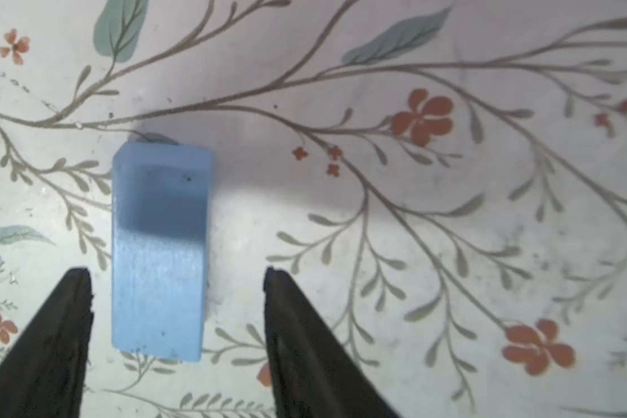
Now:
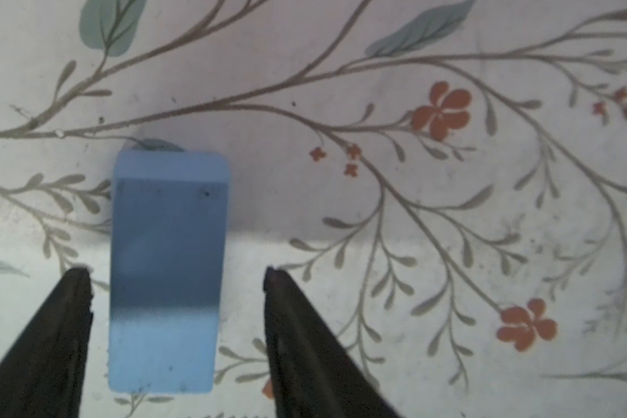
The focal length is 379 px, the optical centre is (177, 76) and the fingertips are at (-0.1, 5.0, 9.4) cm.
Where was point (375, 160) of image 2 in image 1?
[356, 162]
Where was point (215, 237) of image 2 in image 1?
[197, 218]
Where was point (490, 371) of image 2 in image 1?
[498, 392]
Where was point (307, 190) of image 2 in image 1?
[292, 186]
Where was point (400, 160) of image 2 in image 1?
[382, 163]
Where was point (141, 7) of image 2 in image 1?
[141, 21]
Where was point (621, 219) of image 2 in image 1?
out of view
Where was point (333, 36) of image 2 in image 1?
[309, 45]
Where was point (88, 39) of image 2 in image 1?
[100, 48]
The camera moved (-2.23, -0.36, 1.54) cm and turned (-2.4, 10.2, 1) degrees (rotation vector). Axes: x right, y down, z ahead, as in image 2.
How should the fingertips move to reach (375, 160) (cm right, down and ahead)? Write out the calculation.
Same point in image 1: (356, 162)
Lens distortion: small
Corrected for the turn = (356, 162) rotated by (2.4, -10.2, -1) degrees = (279, 138)
Shift in x = 279 - 375 = -96 px
Pixels from centre = 279 - 177 = 102 px
Depth = (focal length × move right - pixels from centre × move ahead) / shift = (379 × (-2.23) - 102 × 1.54) / (-96) = (-845.17 - 157.08) / (-96) = -1002.25 / (-96) = 10.4 cm
Right of the camera = (x - centre x) × depth / focal length = (375 - 177) × 10.4 / 379 = 5.4 cm
Down from the camera = (y - centre y) × depth / focal length = (160 - 76) × 10.4 / 379 = 2.3 cm
From the fingertips = (right, down, depth) - fingertips = (5.4, 2.3, 10.4) - (-0.1, 5.0, 9.4) = (5.5, -2.7, 1.0) cm
Between the fingers? no
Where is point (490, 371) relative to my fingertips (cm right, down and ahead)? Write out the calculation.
Same point in image 1: (498, 392)
Lens distortion: small
Corrected for the turn = (498, 392) rotated by (2.4, -10.2, -1) degrees = (393, 327)
Shift in x = 393 - 490 = -97 px
Pixels from centre = 393 - 177 = 216 px
Depth = (focal length × move right - pixels from centre × move ahead) / shift = (379 × (-2.23) - 216 × 1.54) / (-97) = (-845.17 - 332.64) / (-97) = -1177.81 / (-97) = 12.1 cm
Right of the camera ≈ 10.0 cm
Down from the camera ≈ 8.8 cm
From the fingertips = (right, down, depth) - fingertips = (10.0, 8.8, 12.1) - (-0.1, 5.0, 9.4) = (10.1, 3.8, 2.7) cm
Between the fingers? no
